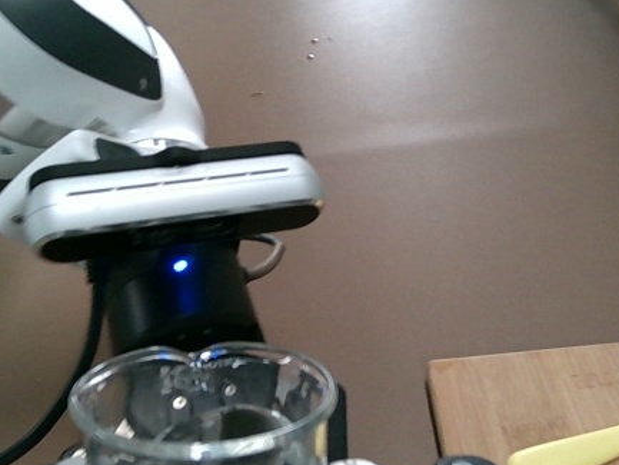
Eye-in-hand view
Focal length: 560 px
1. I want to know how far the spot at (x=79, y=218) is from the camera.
17.1cm
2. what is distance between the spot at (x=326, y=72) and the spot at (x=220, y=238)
61.5cm
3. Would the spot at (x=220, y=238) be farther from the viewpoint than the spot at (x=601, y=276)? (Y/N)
N
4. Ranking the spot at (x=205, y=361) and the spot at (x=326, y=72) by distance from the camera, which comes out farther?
the spot at (x=326, y=72)
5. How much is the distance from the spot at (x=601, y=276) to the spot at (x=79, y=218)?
39.4cm
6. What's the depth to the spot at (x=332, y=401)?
12.0cm
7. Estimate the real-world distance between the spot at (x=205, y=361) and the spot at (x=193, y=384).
0.6cm
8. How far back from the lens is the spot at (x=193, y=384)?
13.9cm
